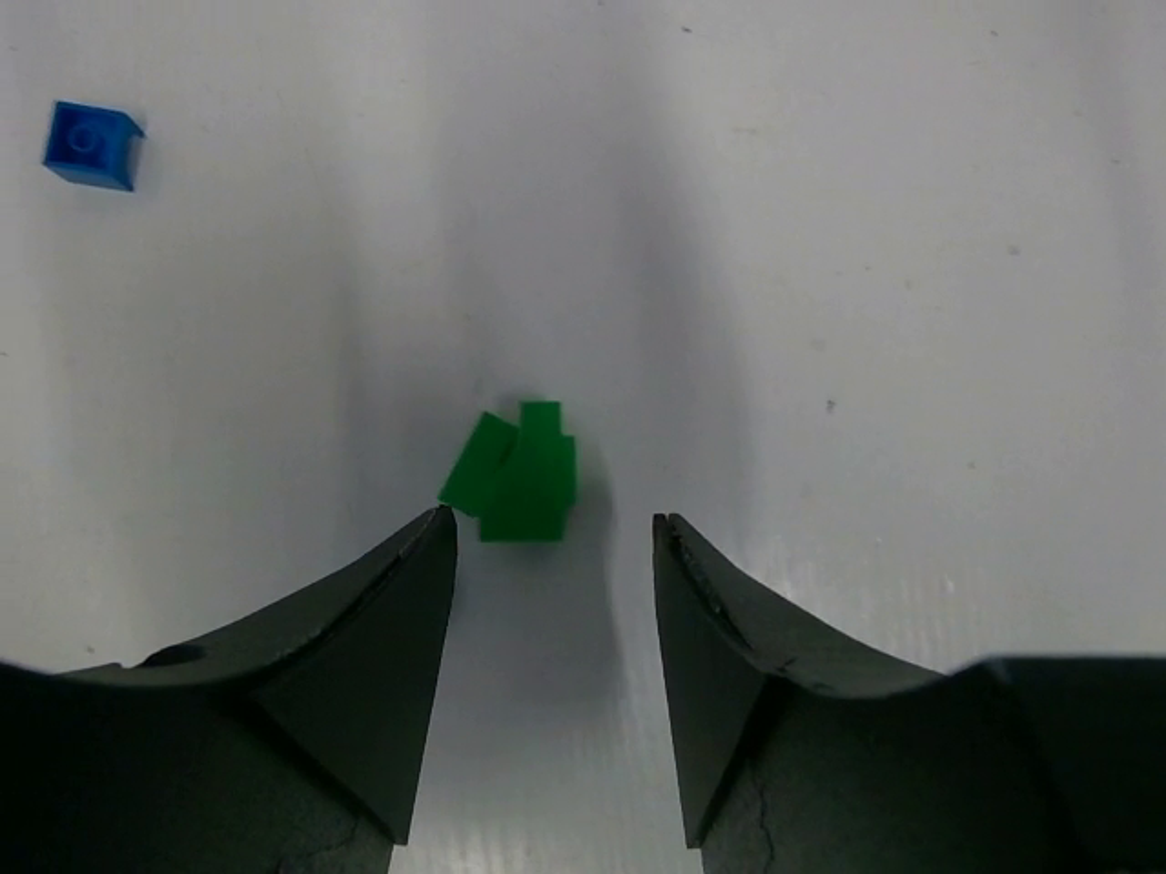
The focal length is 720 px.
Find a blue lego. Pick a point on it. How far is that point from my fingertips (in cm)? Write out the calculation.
Where the fingertips would meet: pixel (552, 526), depth ~ 14.9 cm
Blue lego: pixel (92, 148), depth ~ 16.3 cm
Ahead = object depth - fingertip depth = 16.3 - 14.9 = 1.4 cm
Right of the fingertips ~ -10.7 cm
Down from the fingertips ~ -8.6 cm
Straight-line distance = sqrt(ahead**2 + right**2 + down**2) = sqrt(1.4**2 + (-10.7)**2 + (-8.6)**2) = 13.8 cm
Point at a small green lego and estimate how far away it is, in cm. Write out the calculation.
Position in the image: (514, 477)
Edges: (450, 471), (576, 471)
Size in the image = 576 - 450 = 126 px
Physical size ~ 3.0 cm
Depth = focal length * physical size / size in the image = 720 * 3.0 / 126 = 17.1 cm
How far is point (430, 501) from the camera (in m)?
0.173
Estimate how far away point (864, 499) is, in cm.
18.3
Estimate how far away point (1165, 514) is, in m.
0.190
